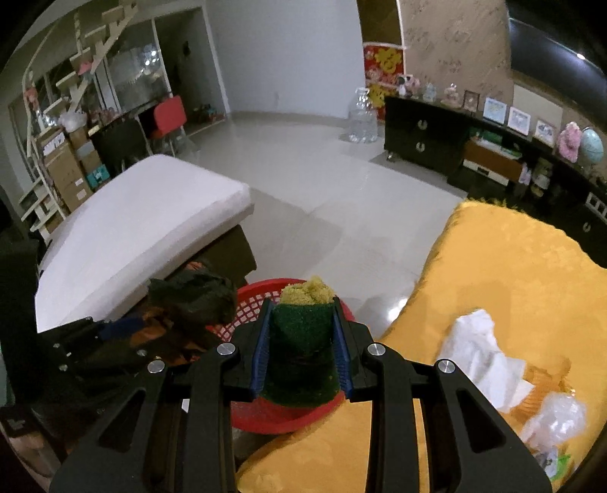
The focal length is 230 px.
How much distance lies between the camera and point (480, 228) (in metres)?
0.349

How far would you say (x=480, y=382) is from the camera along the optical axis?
0.150 metres

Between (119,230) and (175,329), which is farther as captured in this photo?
(119,230)

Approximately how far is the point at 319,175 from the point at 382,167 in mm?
394

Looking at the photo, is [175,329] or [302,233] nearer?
[175,329]

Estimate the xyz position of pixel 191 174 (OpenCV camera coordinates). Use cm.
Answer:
(-31.4, -21.3, 58.9)

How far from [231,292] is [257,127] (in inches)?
102.54

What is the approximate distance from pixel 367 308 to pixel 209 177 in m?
0.601

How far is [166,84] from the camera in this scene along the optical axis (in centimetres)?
223.9

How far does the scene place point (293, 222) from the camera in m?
1.062

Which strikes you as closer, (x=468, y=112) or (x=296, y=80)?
(x=468, y=112)

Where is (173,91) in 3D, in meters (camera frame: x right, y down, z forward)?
(-2.599, -3.217, 3.430)

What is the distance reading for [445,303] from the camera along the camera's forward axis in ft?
0.876

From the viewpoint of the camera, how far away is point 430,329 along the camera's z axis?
0.812 ft

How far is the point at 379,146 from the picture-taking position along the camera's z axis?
5.071 feet

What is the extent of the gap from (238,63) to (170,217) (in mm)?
3014

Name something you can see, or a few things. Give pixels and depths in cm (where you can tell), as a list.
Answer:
- bag (190,300): 15.6 cm
- dark TV cabinet (436,140): 103.3 cm
- clear plastic wad (554,417)
- yellow cloth (512,273)

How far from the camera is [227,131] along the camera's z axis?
251.3cm
